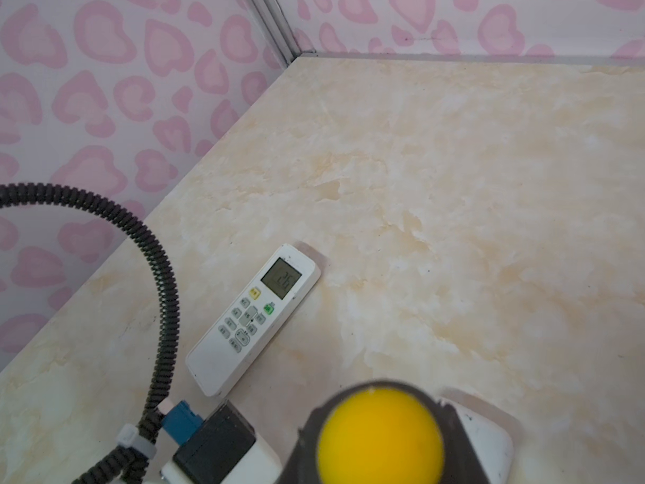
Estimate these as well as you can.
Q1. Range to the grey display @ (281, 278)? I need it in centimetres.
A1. 33.8

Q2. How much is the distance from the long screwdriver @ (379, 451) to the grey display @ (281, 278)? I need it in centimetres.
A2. 28.0

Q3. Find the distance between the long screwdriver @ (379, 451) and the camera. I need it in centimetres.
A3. 6.2

